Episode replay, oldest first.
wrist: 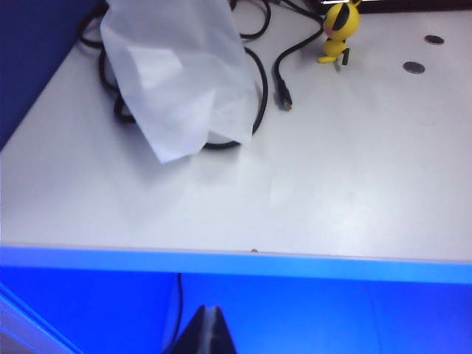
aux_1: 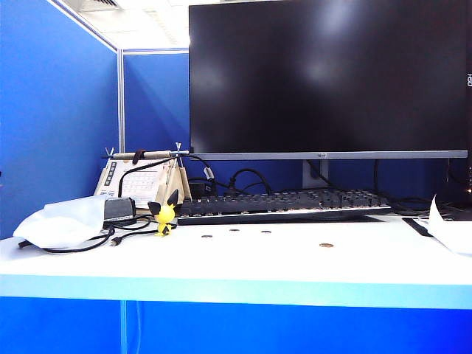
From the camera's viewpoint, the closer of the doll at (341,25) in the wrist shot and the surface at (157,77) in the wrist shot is the surface at (157,77) in the wrist shot.
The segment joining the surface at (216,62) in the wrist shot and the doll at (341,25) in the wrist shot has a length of 11.0 cm.
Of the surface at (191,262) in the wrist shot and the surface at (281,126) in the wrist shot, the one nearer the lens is the surface at (191,262) in the wrist shot.
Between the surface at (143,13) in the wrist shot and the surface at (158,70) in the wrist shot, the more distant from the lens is the surface at (143,13) in the wrist shot.
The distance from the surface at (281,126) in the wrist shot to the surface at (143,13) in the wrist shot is 14.5 cm.
